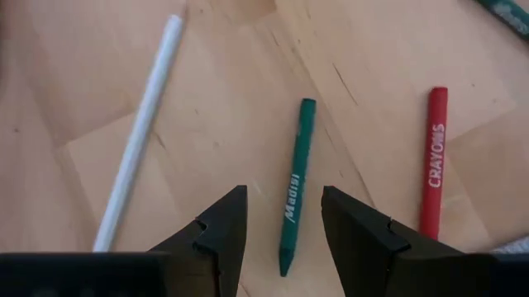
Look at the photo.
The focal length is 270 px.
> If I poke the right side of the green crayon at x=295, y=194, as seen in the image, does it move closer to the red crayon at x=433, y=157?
no
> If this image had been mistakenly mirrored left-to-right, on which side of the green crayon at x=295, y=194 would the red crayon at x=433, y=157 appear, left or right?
left
